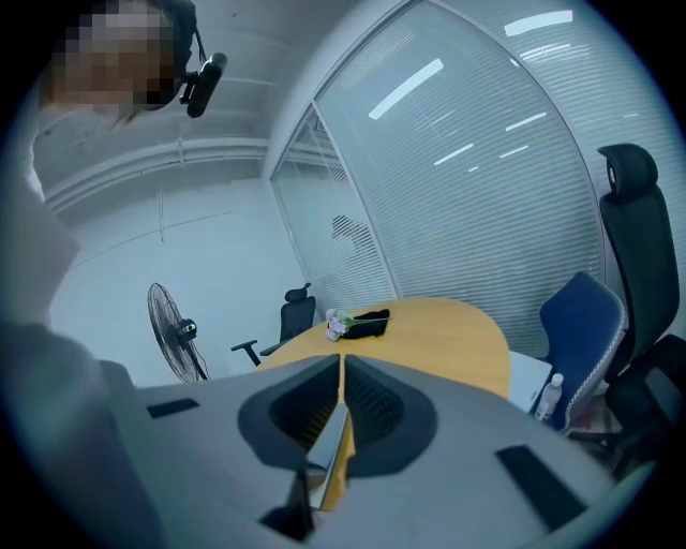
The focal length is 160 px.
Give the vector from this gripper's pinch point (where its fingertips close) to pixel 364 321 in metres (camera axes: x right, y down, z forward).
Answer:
(0.103, 0.170, 0.637)

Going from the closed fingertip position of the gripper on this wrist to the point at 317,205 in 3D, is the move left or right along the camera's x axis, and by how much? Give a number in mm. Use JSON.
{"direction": "left", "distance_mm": 223}

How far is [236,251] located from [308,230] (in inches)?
34.57

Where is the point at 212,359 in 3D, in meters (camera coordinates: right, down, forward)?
(-1.354, 0.877, 1.256)

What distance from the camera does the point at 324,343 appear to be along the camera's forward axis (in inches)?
28.86

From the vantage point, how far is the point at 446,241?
69.8 centimetres

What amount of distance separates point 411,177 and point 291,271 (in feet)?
5.23

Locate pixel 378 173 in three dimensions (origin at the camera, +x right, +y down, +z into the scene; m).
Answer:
(0.197, -0.585, 0.828)

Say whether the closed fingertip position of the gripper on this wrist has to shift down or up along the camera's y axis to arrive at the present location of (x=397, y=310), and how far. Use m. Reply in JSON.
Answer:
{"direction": "down", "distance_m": 0.137}

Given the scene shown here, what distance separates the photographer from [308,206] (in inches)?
55.02

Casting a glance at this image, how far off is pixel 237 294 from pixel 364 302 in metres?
1.34

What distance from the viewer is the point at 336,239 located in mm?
1263

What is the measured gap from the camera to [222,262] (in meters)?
1.49

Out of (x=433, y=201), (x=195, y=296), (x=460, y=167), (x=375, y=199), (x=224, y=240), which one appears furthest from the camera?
(x=224, y=240)

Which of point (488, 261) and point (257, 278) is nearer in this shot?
point (488, 261)

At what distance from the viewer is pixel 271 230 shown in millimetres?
1855

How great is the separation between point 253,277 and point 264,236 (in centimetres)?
51.2

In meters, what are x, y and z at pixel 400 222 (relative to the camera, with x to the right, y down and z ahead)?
(0.309, -0.289, 0.844)

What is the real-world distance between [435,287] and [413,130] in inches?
32.71

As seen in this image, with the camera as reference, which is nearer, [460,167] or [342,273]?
[460,167]

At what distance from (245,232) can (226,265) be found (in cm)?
45.0

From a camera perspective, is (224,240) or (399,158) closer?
(399,158)

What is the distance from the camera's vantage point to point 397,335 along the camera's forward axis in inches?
22.80

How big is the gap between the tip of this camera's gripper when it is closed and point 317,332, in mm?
862

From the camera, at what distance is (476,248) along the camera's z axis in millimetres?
602

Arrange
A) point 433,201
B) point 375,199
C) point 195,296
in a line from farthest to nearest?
point 195,296, point 375,199, point 433,201

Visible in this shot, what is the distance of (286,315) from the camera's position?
5.114 feet
